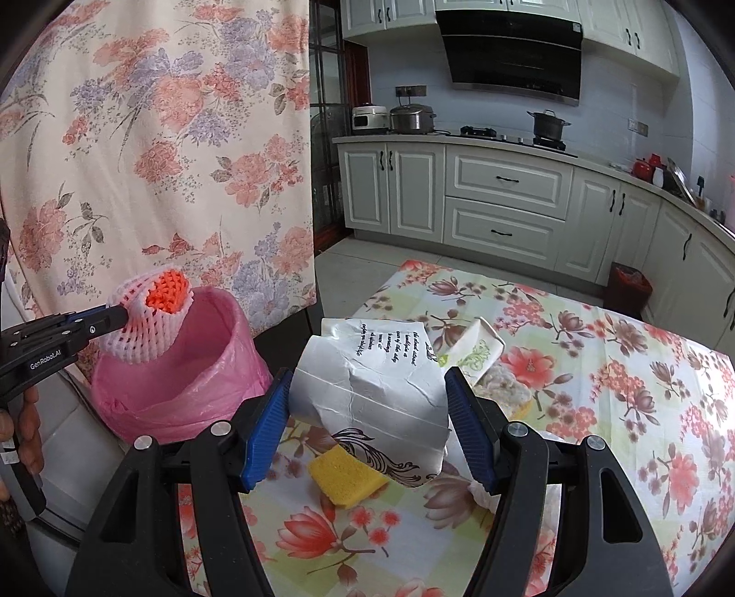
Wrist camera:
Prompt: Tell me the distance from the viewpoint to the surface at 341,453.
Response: About 8.5 inches

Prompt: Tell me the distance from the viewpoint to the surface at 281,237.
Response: About 24.7 inches

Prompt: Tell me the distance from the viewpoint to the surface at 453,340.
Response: About 14.1 inches

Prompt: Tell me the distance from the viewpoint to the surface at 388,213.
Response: About 72.7 inches

